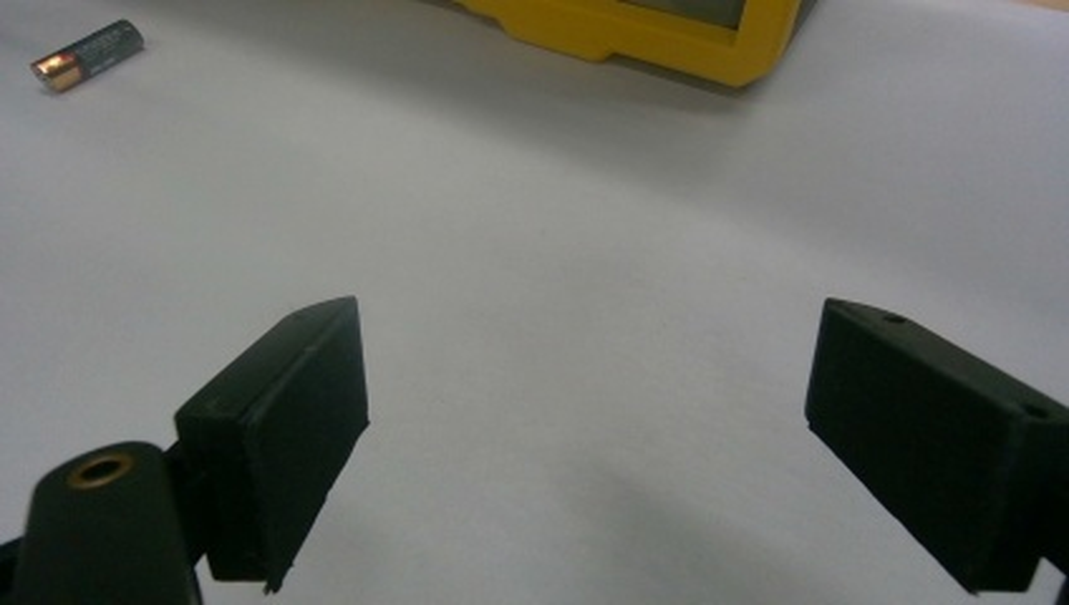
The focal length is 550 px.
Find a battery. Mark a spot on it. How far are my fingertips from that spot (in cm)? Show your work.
Where the fingertips would meet: pixel (577, 334), depth ≈ 11.2 cm
Battery: pixel (89, 51), depth ≈ 26.1 cm
Ahead = object depth - fingertip depth = 26.1 - 11.2 = 14.9 cm
Right of the fingertips ≈ -22.2 cm
Down from the fingertips ≈ -12.7 cm
Total distance = sqrt(ahead^2 + right^2 + down^2) = sqrt(14.9^2 + (-22.2)^2 + (-12.7)^2) = 29.6 cm
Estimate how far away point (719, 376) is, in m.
0.158
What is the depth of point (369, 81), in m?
0.256
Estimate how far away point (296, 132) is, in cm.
23.3
